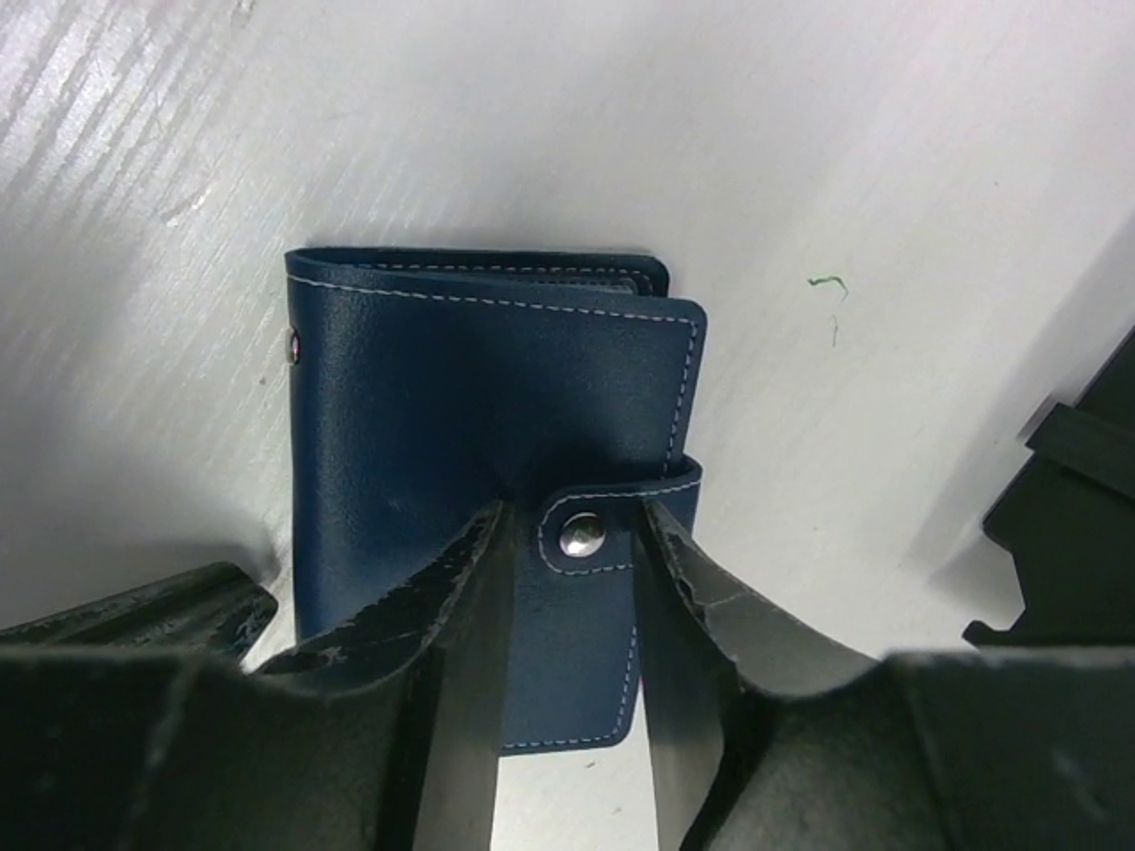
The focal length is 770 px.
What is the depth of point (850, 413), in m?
0.186
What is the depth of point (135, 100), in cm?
12.3
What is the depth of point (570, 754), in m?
0.201
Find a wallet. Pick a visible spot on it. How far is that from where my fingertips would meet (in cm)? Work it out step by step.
Where the fingertips would meet: pixel (571, 515), depth ~ 15.0 cm
Wallet: pixel (497, 364), depth ~ 14.4 cm
Forward = object depth - fingertip depth = 14.4 - 15.0 = -0.6 cm
Right of the fingertips ~ -1.4 cm
Down from the fingertips ~ -2.9 cm
Distance = sqrt(forward**2 + right**2 + down**2) = sqrt((-0.6)**2 + (-1.4)**2 + (-2.9)**2) = 3.3 cm
